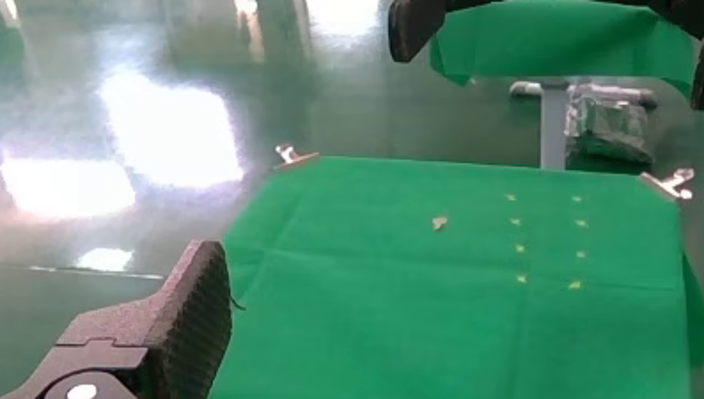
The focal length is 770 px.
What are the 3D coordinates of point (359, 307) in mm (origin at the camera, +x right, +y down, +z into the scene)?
(10, 117, 831)

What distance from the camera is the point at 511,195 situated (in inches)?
39.22

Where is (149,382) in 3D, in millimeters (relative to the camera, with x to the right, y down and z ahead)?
(-31, 28, 121)

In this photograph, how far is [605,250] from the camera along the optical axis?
883 mm

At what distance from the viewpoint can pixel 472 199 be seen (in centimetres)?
99.7

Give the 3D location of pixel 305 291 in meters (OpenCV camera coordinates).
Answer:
(-0.049, 0.103, 0.862)

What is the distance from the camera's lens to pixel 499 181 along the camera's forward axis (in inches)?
40.40

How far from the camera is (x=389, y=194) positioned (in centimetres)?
101.7

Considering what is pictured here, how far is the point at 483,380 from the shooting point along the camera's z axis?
2.374 ft

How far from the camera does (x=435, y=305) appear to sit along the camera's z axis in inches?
32.28

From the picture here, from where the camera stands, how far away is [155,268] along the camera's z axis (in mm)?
1871

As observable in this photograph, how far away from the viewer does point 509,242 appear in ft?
2.983
